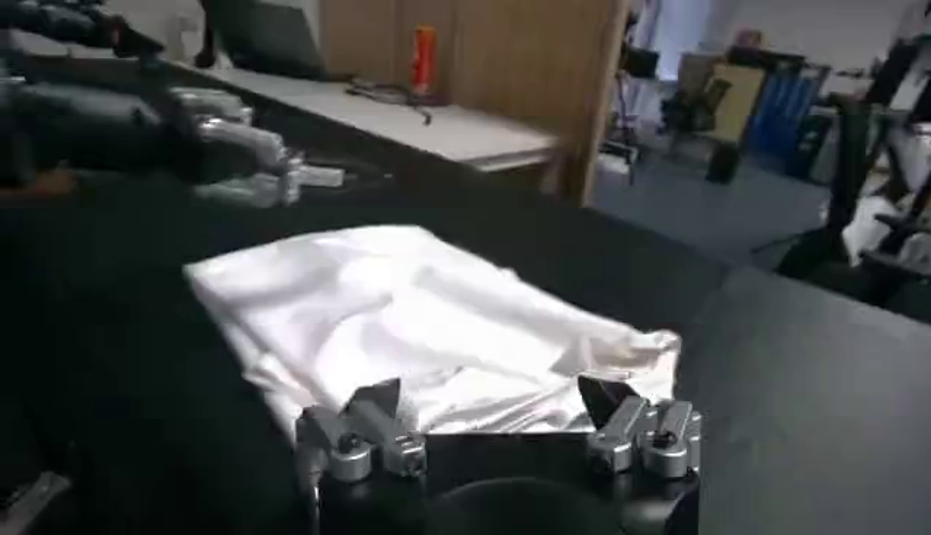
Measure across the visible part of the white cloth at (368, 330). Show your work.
True span ≈ 29.0 cm
Edge pixels: (221, 330), (633, 330)
Apparent span = 633 - 221 = 412 px
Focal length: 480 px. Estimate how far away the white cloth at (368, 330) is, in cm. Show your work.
Distance = focal length · true span / apparent span = 480 · 29.0 / 412 = 33.8 cm
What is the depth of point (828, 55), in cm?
554.8
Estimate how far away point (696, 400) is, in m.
0.33
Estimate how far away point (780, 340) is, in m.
0.42
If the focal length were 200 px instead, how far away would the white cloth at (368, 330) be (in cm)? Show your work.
Distance = focal length · true span / apparent span = 200 · 29.0 / 412 = 14.1 cm
